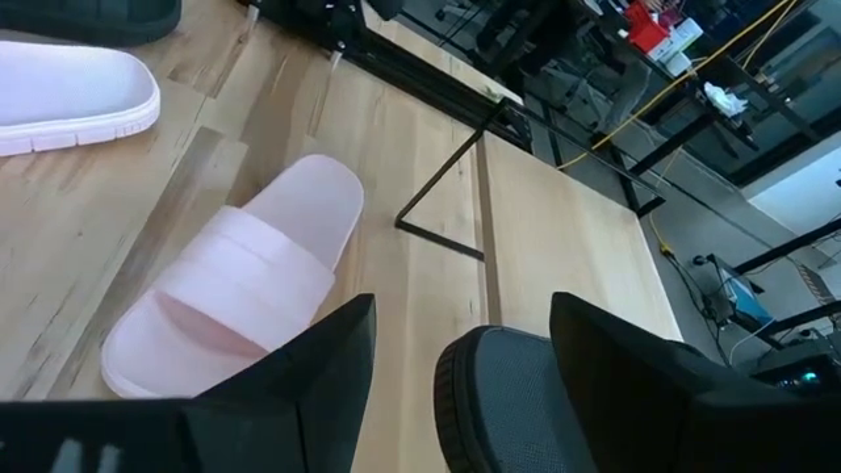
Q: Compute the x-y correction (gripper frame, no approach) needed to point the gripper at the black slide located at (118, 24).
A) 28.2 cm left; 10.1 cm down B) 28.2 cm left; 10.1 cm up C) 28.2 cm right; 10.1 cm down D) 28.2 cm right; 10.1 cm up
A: B
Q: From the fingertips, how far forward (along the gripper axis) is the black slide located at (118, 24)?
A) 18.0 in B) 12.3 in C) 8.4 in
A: B
